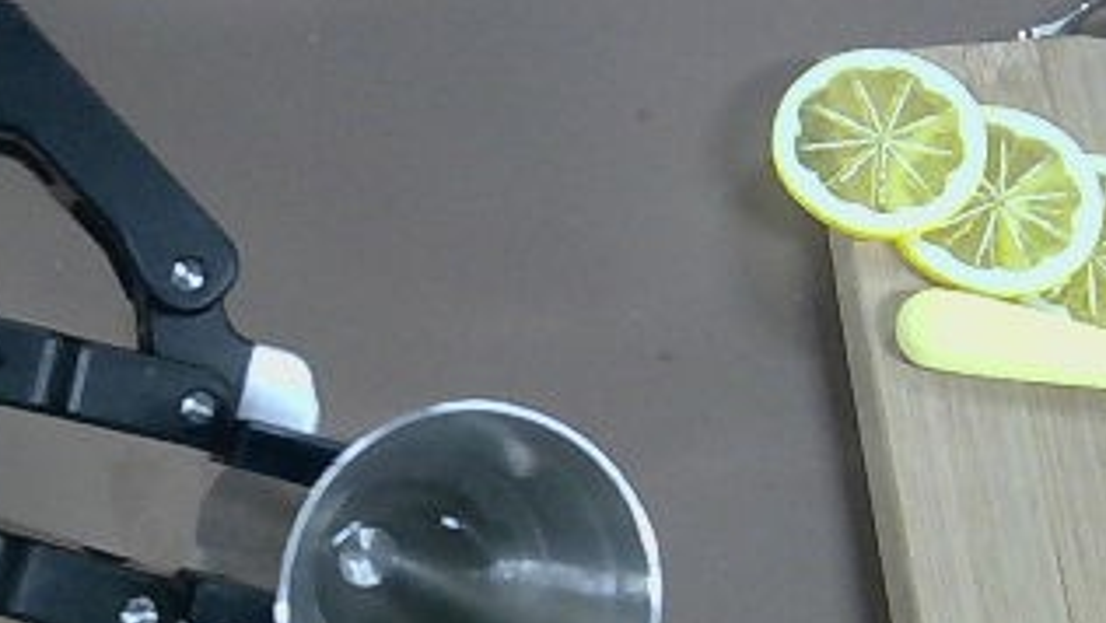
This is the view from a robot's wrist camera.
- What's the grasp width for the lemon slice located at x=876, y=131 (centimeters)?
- That'd be about 5.8 centimeters.
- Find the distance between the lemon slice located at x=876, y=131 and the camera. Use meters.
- Roughly 0.457 meters from the viewpoint.
